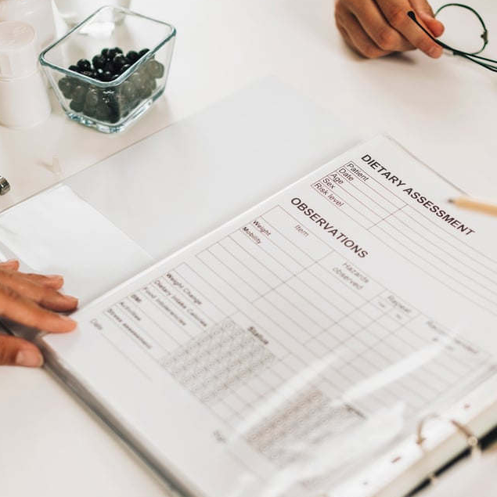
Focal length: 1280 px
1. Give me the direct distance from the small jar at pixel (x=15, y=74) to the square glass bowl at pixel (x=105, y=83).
65 millimetres.
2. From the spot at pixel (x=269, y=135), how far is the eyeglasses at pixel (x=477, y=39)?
194 millimetres.
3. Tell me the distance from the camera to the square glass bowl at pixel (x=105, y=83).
897 millimetres.
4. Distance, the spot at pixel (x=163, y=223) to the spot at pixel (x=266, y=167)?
87 millimetres.
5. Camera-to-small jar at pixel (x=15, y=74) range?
901 millimetres.
